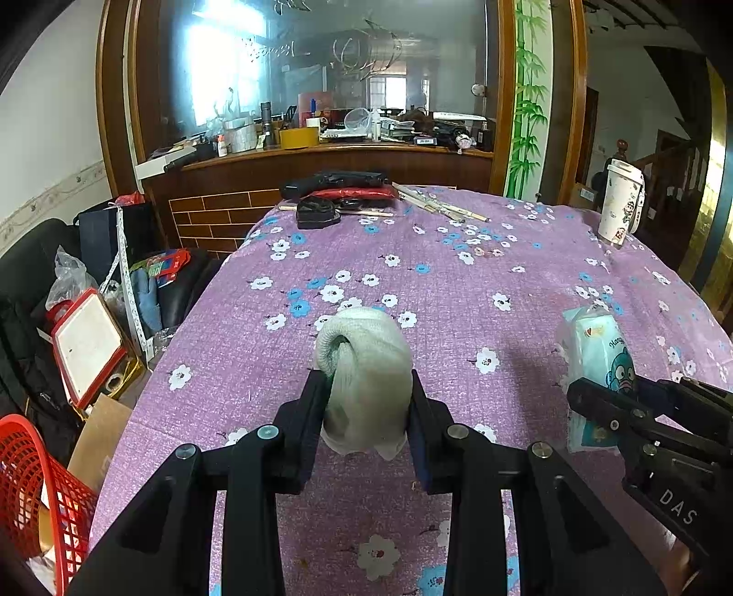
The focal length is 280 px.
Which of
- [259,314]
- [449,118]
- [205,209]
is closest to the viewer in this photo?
[259,314]

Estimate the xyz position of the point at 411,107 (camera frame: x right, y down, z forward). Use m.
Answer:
(0.142, -0.596, 0.694)

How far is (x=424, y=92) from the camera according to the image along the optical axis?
67.5 cm

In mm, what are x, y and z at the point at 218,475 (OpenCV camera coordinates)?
(-42, 49, 62)

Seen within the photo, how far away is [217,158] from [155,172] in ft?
0.848

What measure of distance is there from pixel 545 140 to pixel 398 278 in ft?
2.894

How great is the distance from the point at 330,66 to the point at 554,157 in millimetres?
784

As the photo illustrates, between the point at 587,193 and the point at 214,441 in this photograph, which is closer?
the point at 214,441

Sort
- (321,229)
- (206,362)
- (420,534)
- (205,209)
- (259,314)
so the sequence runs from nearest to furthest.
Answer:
(420,534) < (206,362) < (259,314) < (321,229) < (205,209)

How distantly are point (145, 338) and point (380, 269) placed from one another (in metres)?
0.659

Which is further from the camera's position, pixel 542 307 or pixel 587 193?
pixel 587 193

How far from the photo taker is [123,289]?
58.0 cm

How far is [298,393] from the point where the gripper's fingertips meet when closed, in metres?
0.081

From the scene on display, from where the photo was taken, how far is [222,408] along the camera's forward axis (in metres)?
0.174

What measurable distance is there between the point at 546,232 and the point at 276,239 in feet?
1.529

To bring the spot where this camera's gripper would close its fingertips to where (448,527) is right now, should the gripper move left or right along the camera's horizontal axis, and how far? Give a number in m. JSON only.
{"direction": "right", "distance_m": 0.047}

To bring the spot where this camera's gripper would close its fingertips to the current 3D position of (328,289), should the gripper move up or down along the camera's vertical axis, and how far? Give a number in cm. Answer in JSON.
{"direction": "up", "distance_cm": 5.0}

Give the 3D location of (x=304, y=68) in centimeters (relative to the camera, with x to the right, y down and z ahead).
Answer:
(-19.0, -74.2, 63.8)

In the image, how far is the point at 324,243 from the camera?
14.53 inches

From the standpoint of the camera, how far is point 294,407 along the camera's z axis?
0.091 meters

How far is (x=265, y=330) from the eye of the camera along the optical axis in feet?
0.783

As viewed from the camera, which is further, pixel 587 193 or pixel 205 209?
pixel 587 193

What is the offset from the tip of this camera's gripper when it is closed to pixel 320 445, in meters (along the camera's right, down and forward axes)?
(-0.027, 0.053, 0.029)

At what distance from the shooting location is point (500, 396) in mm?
184

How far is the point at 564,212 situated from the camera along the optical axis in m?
0.538

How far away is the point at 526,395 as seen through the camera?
7.17 inches

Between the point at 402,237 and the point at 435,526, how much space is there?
1.119 ft
